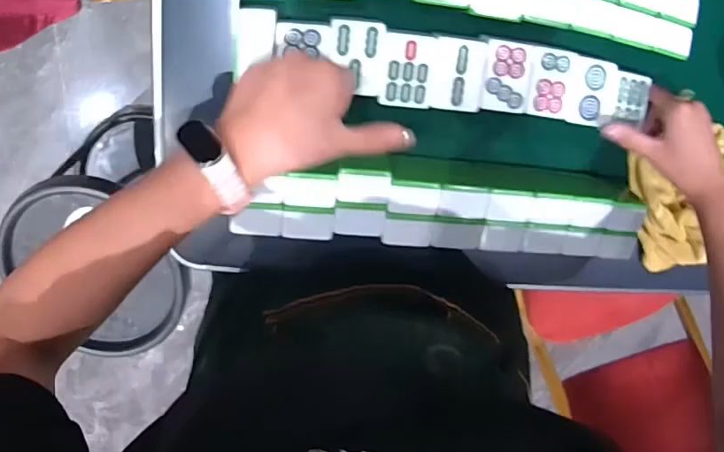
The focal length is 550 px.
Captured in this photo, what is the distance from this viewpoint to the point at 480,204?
1.483 feet

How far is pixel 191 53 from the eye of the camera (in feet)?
1.350

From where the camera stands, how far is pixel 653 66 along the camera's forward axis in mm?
448

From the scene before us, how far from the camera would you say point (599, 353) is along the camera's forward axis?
1.789 metres

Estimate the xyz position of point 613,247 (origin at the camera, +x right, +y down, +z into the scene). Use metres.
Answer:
(0.246, 0.020, 0.491)

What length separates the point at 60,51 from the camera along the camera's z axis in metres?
1.090

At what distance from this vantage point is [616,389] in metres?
0.907

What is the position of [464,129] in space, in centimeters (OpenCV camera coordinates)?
(9.1, -8.5, 47.1)

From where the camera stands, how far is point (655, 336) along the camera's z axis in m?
1.676

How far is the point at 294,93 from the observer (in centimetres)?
33.5

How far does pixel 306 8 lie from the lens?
0.406m

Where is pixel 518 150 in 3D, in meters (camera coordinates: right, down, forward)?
(0.151, -0.071, 0.505)
